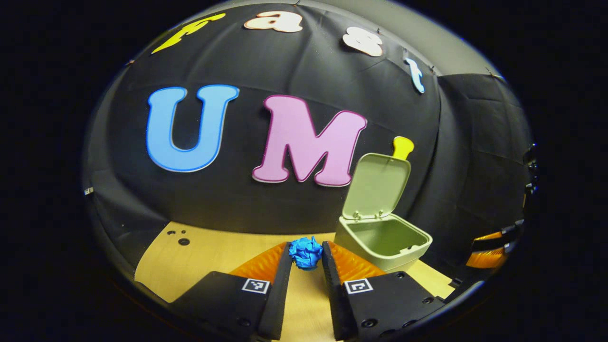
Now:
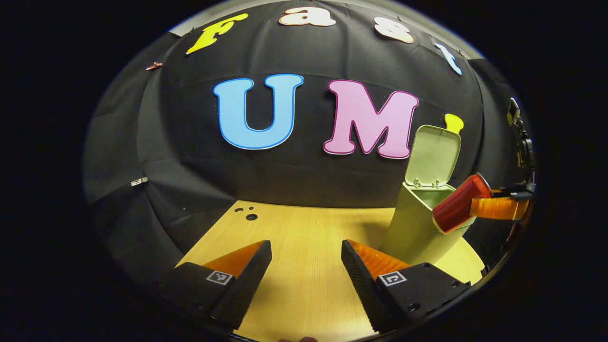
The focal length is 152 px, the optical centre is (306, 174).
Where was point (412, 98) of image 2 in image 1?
[359, 119]
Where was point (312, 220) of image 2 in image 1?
[244, 249]
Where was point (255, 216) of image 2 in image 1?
[188, 241]
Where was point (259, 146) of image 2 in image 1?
[183, 168]
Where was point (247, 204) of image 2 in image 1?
[179, 226]
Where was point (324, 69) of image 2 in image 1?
[266, 82]
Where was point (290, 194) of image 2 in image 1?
[219, 222]
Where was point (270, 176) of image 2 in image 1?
[197, 201]
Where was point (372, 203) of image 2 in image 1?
[309, 231]
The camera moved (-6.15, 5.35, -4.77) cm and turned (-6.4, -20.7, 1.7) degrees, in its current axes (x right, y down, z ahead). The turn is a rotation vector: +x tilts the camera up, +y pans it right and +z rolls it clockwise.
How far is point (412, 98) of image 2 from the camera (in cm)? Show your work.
Same point in image 1: (359, 119)
Lens distortion: too large to triangulate
Estimated depth ≈ 41.2 cm
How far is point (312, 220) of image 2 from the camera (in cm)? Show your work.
Same point in image 1: (244, 249)
Lens distortion: too large to triangulate
Estimated depth ≈ 61.3 cm
